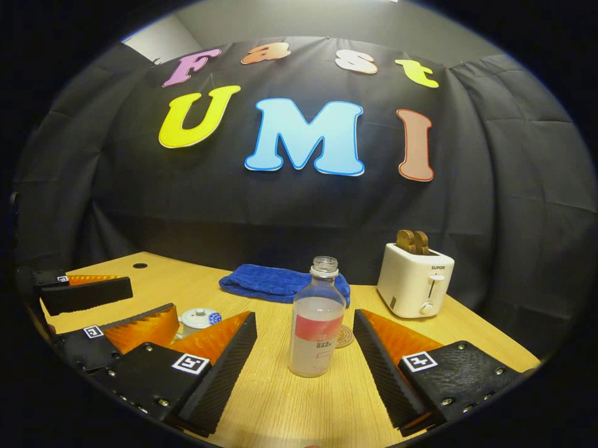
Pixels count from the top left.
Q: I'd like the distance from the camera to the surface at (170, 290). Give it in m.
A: Somewhere near 0.388 m.
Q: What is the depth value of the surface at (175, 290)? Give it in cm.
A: About 39.0 cm.
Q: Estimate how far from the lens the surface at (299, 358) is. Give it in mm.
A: Somewhere near 183 mm.
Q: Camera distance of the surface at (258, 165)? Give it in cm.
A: The camera is 54.2 cm from the surface at (258, 165).
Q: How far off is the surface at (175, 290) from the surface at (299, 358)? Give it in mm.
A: Around 368 mm.
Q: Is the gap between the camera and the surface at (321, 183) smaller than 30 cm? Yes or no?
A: no
